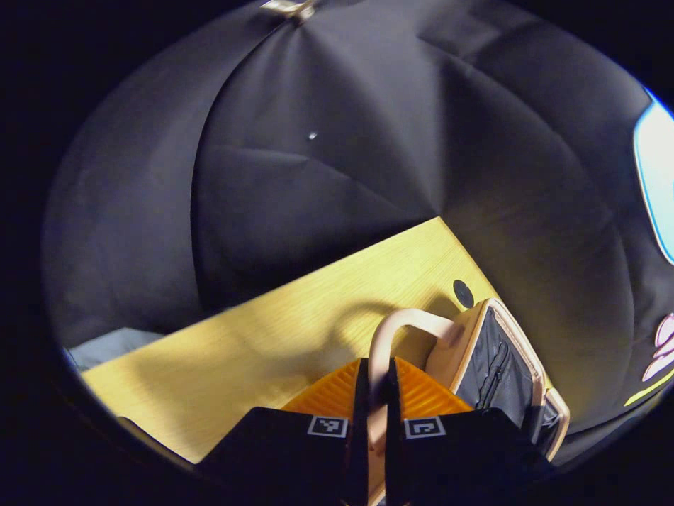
Is point [512, 226] nearer to the point the photo was taken from than point [452, 220]? True or false?
true
Distance from camera: which is greater, point [418, 403] or point [546, 231]?
point [546, 231]
When you look at this photo, can you tell me which of the two, point [449, 158] or point [300, 118], is positioned farther away from the camera that took it?
point [449, 158]
